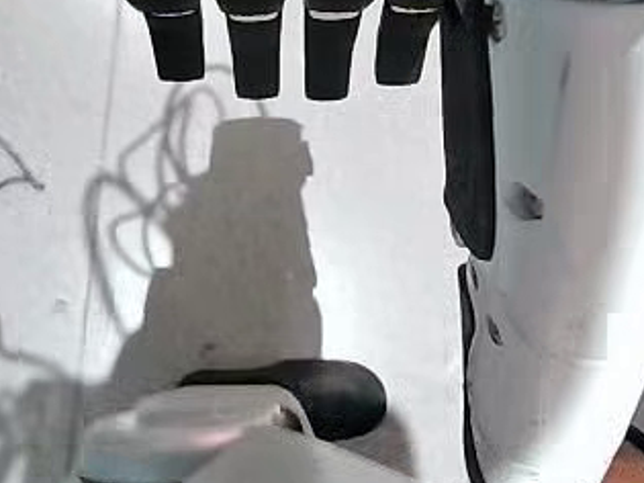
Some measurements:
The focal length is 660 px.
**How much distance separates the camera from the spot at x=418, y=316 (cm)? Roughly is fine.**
56 cm.

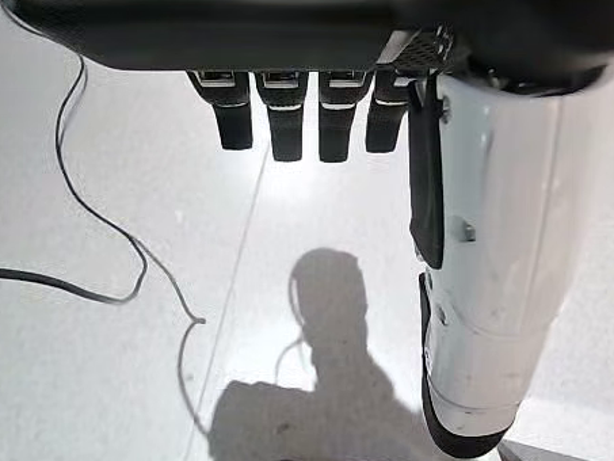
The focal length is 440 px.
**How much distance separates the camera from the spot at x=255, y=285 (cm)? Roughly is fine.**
55 cm.

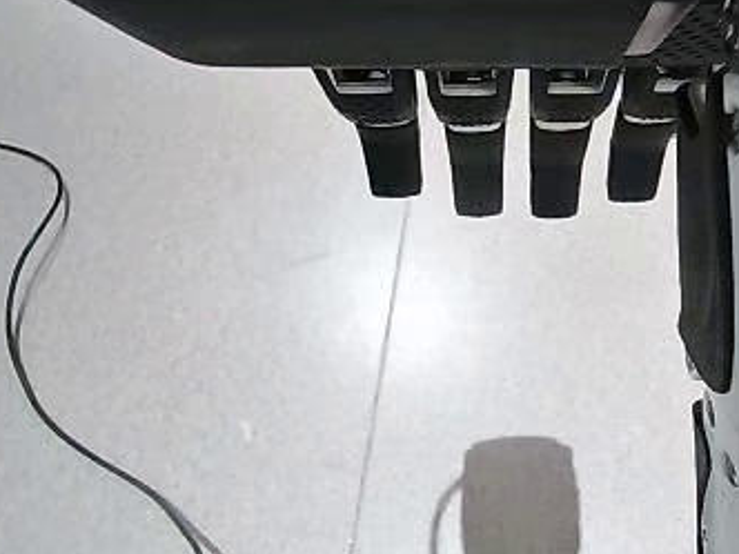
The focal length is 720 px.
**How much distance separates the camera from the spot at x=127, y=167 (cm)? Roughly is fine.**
72 cm.

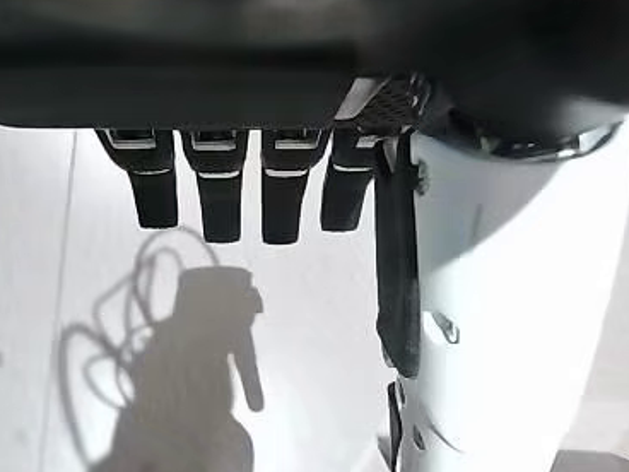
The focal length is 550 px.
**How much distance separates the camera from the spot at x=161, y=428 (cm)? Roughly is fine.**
49 cm.

